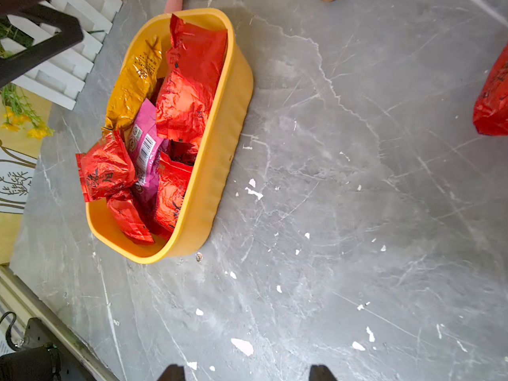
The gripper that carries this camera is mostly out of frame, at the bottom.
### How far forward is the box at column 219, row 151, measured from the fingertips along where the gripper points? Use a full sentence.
Depth-wise, along the approach, the box at column 219, row 151 lies in front of the fingers by 20.8 centimeters.

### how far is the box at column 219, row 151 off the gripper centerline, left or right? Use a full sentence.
Seen from the wrist camera, the box at column 219, row 151 is offset from the fingertips by 2.5 centimeters left.

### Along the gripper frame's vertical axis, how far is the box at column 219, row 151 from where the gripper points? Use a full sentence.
In the gripper frame, the vertical correction needed to align with the box at column 219, row 151 is 3.1 centimeters up.

